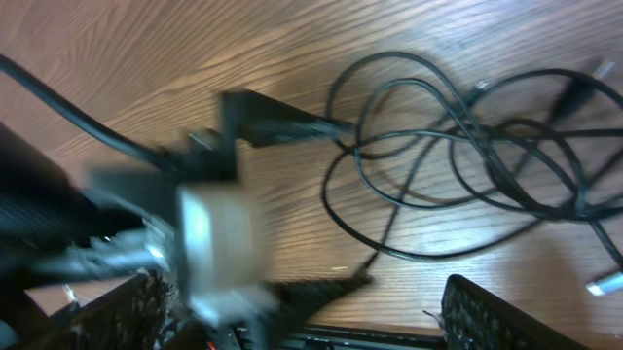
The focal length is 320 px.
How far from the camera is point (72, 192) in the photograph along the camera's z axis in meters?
0.155

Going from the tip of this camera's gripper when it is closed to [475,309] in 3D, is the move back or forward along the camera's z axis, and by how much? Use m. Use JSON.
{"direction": "back", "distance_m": 0.017}

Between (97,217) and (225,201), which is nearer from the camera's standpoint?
(225,201)

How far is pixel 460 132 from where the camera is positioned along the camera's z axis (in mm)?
267

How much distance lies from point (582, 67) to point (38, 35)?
0.729 meters

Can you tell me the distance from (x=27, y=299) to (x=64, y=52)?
0.487m

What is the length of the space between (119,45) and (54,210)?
0.383m

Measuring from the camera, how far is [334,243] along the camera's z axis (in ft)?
1.221

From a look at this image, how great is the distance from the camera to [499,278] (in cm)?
29.3

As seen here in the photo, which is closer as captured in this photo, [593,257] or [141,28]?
[593,257]

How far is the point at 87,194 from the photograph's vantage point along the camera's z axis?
0.165 meters

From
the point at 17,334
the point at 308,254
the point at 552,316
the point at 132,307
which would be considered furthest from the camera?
the point at 308,254

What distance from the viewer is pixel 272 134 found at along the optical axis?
0.663 ft

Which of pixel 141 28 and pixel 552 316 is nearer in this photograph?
pixel 552 316

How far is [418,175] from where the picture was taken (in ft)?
0.976

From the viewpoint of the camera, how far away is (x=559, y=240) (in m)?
0.259

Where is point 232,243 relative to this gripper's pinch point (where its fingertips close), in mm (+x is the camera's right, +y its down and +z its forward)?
(-27, -10, 16)

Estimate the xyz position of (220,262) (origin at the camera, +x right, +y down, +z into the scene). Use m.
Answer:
(-0.031, 0.031, 0.109)

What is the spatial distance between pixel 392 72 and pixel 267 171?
18.5 centimetres

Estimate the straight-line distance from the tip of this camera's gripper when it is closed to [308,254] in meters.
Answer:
0.310

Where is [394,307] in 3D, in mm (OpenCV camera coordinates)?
(99, 155, 361)

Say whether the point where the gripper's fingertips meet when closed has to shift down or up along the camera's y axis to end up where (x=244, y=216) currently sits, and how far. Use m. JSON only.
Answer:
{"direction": "up", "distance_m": 0.019}

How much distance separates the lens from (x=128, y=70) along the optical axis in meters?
0.445

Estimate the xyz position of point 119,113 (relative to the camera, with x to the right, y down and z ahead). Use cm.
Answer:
(-29.4, -9.3, 48.8)

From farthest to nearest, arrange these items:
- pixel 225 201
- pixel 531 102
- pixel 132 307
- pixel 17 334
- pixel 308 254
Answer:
pixel 308 254, pixel 531 102, pixel 17 334, pixel 225 201, pixel 132 307

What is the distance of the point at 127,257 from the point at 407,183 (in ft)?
0.783

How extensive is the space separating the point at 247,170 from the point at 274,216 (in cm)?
6.7
